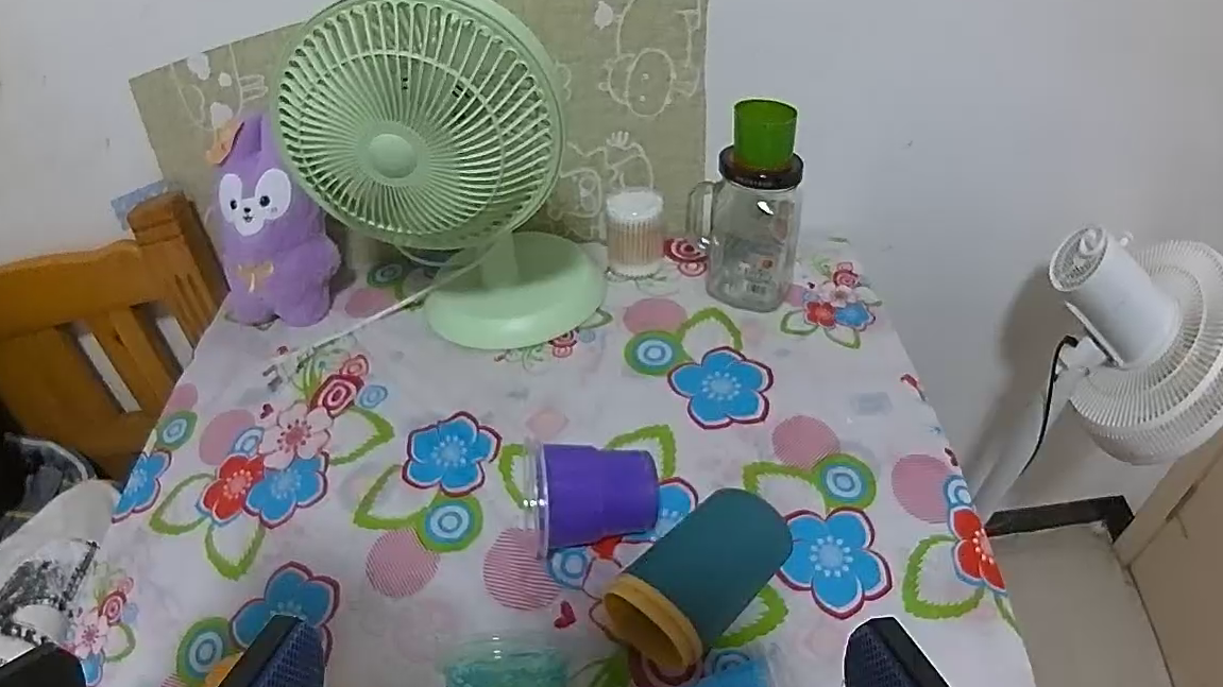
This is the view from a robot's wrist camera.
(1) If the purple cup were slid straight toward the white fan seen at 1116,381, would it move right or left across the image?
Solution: right
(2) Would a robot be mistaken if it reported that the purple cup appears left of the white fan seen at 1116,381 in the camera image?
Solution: no
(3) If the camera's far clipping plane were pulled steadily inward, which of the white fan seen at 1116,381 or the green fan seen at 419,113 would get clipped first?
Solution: the white fan
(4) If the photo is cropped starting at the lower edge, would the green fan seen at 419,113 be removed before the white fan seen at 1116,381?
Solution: no
